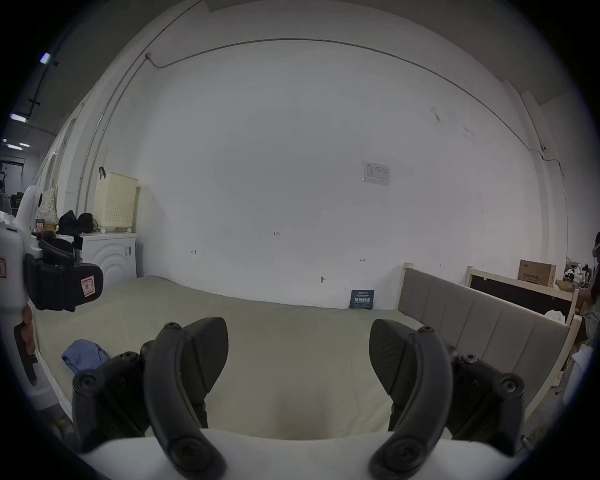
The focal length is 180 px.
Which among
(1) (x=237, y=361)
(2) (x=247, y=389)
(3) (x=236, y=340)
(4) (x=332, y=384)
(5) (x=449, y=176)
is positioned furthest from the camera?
(5) (x=449, y=176)

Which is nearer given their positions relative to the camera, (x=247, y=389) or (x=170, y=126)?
(x=247, y=389)

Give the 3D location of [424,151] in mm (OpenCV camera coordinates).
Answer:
(1038, -743, 1124)

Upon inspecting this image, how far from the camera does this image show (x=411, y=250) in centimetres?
116.1

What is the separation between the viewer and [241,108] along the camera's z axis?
1153 mm

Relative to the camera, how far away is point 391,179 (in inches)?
45.26

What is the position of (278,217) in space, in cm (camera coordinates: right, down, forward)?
(-14.2, -15.6, 117.3)

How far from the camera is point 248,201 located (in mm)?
1174

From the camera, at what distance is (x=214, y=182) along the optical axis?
117.6 cm

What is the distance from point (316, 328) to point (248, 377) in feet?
1.503

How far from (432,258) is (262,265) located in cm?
131.3

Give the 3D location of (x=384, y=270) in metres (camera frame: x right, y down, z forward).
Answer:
(0.607, 0.217, 1.170)

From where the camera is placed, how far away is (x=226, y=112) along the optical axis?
115.7cm

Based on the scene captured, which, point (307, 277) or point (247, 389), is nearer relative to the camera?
point (247, 389)

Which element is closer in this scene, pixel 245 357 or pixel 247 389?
pixel 247 389

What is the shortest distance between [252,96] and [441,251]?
2030 mm

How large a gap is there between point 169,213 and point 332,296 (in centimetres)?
142.7

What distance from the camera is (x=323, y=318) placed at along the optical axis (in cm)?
96.1

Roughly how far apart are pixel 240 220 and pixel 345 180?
77.8cm

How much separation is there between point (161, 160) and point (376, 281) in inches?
81.36

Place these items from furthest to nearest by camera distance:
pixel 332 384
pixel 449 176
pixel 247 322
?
pixel 449 176
pixel 247 322
pixel 332 384

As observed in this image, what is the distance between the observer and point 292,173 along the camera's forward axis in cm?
116.3

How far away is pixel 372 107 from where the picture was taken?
112.1 centimetres
